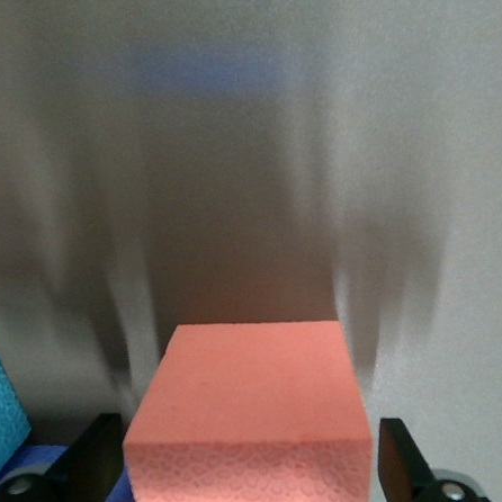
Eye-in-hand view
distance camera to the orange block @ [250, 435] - 0.103 m
